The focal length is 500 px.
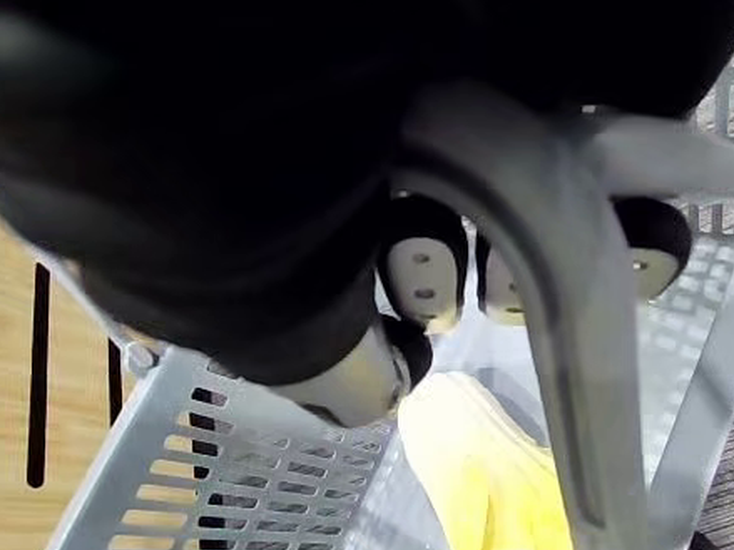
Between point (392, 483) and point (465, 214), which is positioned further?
point (392, 483)

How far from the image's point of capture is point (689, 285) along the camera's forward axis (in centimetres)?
29.5

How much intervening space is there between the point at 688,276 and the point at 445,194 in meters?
0.299

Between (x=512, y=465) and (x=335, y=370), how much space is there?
0.232m

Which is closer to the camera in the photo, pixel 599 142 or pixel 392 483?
pixel 599 142

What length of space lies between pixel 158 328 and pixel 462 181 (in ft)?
0.148

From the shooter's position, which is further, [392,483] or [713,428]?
[392,483]

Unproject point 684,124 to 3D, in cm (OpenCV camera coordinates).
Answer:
(4.4, -2.1, 6.9)

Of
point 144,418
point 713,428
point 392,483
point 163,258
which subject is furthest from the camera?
point 392,483

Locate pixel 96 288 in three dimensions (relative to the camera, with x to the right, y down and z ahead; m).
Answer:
(-0.034, 0.002, 0.068)

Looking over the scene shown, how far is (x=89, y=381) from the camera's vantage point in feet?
2.279

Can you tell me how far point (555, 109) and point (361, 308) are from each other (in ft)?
0.130

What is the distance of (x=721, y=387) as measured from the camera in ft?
0.484

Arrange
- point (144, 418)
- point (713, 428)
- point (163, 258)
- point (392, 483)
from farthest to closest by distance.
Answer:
point (392, 483), point (144, 418), point (713, 428), point (163, 258)

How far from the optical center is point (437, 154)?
0.066 meters

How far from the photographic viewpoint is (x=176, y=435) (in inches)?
11.36

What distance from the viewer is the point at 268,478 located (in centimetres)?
32.9

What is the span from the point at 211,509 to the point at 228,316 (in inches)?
11.29

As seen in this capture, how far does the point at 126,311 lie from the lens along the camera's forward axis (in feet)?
0.227

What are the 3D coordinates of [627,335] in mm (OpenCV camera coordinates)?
(36, 8, 65)

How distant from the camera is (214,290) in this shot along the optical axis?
6.4cm

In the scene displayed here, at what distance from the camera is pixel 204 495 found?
30.3 centimetres
